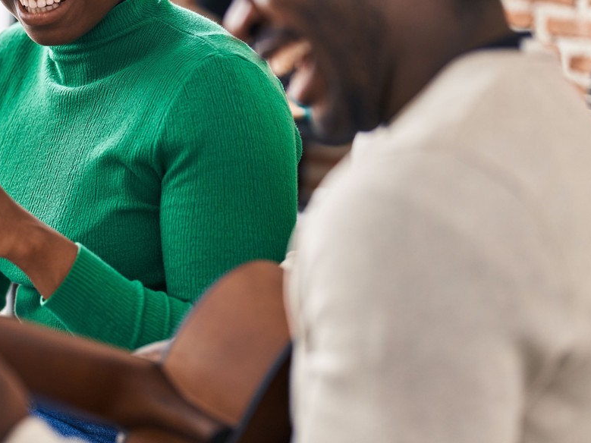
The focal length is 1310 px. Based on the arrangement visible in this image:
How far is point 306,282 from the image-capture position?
0.84 m

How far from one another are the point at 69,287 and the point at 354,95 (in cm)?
62

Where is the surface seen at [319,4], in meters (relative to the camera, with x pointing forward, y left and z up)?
(0.88, -0.02, 0.15)

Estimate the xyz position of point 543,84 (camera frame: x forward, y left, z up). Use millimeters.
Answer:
(888, -164, 91)

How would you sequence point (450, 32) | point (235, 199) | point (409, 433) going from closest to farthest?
point (409, 433) < point (450, 32) < point (235, 199)

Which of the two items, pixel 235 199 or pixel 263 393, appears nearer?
pixel 263 393

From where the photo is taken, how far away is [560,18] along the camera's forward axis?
2992 millimetres

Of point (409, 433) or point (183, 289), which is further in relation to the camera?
point (183, 289)

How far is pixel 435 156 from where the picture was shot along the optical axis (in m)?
0.80

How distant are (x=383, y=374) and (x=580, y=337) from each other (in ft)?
0.45

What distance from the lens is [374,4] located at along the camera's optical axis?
2.91ft

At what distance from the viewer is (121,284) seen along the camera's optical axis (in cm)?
147

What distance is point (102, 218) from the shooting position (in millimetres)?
1571

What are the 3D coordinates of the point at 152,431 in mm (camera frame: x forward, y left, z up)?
(983, 107, -156)

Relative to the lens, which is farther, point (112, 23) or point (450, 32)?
point (112, 23)

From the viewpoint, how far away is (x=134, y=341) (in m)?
1.46

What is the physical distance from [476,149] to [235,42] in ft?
2.84

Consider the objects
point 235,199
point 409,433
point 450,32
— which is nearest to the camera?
point 409,433

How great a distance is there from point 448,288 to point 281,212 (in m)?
0.76

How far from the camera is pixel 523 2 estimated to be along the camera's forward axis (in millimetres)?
3084

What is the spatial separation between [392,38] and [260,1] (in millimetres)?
94

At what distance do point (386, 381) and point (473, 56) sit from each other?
0.82 feet

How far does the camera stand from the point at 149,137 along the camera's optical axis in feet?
5.04
